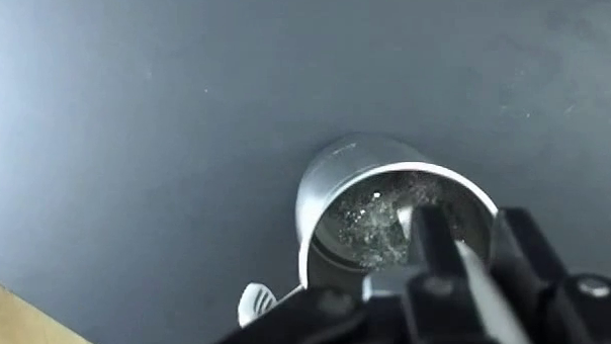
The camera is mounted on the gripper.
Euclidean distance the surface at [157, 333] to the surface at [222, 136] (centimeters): 15
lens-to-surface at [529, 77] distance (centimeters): 51
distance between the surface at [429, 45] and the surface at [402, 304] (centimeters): 41
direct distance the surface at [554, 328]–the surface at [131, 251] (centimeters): 44
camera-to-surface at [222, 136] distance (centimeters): 52
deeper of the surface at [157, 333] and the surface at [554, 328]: surface at [157, 333]
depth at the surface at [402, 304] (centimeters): 13
